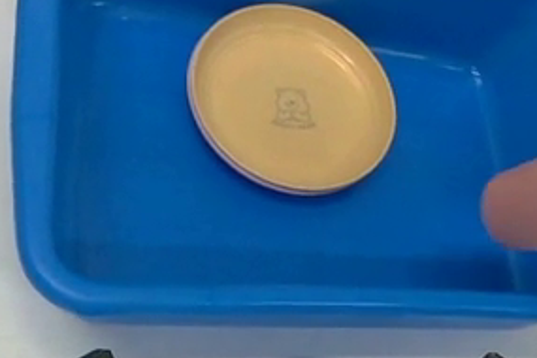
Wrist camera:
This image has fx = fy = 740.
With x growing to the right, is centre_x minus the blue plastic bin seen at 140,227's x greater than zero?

Yes

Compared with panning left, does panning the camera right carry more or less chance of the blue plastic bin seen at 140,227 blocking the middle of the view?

Less

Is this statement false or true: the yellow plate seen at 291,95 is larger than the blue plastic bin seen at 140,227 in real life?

False

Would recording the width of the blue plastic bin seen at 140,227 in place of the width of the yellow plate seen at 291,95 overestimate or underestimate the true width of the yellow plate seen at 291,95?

Overestimate

